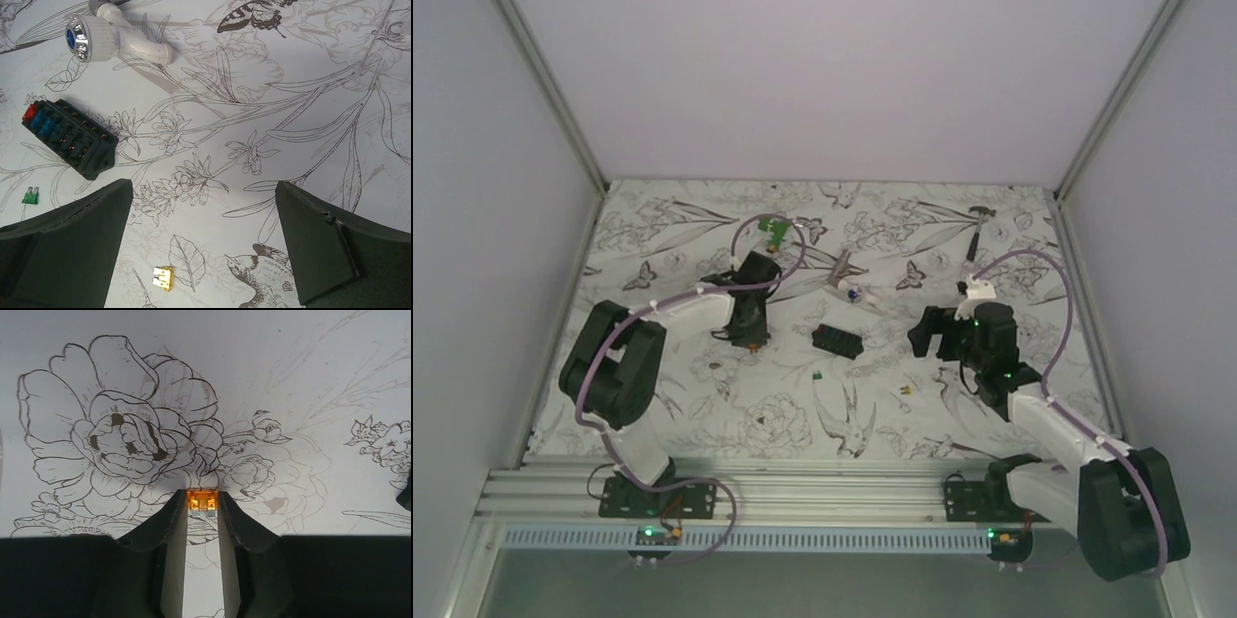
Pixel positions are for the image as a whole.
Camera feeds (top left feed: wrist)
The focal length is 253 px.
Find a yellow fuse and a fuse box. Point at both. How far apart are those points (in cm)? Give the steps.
Yellow fuse: at (164, 278), depth ≈ 22.5 cm
Fuse box: at (69, 137), depth ≈ 24.4 cm
Gap across the image ≈ 15.9 cm
Depth gap = 24.4 − 22.5 = 1.9 cm
Total distance = √(gap across the image² + depth gap²) = √(15.9² + 1.9²) = 16.0 cm
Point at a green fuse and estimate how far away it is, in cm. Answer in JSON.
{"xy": [30, 195], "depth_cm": 28.2}
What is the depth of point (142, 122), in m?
0.26
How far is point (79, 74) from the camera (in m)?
0.29
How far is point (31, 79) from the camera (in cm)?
31.3
